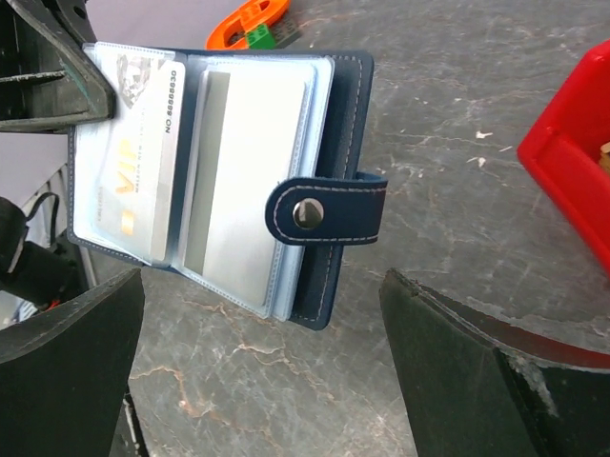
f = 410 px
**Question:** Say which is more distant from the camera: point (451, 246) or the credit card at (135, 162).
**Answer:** Point (451, 246)

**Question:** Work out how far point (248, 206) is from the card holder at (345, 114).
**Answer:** 4.7cm

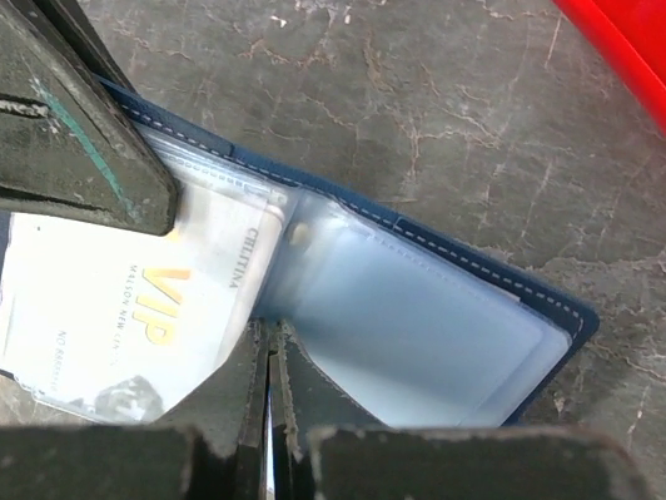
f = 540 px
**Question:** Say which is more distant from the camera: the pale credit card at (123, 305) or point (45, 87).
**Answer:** The pale credit card at (123, 305)

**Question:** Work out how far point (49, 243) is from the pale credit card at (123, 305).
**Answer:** 2.6cm

